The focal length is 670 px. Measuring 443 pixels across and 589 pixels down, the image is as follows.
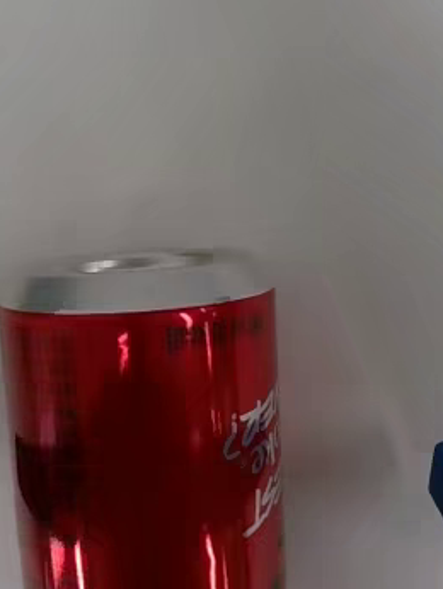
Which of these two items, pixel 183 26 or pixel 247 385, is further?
pixel 183 26

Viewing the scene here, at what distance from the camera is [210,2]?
5.62 inches

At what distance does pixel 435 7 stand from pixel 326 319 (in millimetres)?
68

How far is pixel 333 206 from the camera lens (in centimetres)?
14.5

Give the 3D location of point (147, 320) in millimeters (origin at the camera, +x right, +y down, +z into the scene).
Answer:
(-12, 4, 104)

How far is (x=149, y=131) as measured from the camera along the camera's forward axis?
0.148 meters

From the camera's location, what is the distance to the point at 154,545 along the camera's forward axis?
10.9 cm

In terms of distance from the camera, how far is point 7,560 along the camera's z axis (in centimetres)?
16.8

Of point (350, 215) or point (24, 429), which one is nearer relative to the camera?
point (24, 429)

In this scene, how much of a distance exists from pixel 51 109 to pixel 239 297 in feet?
0.235

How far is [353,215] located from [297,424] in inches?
1.90

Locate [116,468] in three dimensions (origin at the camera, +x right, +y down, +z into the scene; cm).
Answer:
(-1.7, 2.8, 10.7)

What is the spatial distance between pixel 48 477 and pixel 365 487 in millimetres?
75

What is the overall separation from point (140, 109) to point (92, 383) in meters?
0.070

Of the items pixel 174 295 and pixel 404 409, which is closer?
pixel 174 295

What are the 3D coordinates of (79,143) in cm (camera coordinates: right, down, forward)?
(-3.3, -3.4, 15.1)

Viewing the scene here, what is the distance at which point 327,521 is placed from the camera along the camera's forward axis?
0.508ft

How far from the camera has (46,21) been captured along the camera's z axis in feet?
0.486

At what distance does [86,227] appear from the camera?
15.3 centimetres

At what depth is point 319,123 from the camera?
14.3 centimetres
